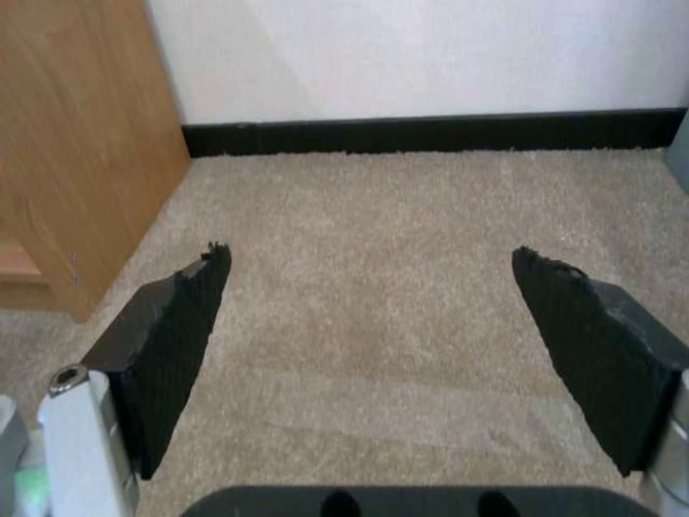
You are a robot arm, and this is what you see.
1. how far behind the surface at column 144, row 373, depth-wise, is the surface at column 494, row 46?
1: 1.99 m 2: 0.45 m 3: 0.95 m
2: 0.45 m
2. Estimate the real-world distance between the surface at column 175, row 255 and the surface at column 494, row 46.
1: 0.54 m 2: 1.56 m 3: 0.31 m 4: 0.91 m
1: 0.54 m
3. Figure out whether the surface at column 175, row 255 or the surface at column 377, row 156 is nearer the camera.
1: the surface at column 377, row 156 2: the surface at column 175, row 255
2: the surface at column 175, row 255
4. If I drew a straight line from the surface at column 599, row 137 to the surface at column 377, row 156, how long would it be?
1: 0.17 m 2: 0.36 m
2: 0.36 m
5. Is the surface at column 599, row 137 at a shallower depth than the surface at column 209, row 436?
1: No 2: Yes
1: No
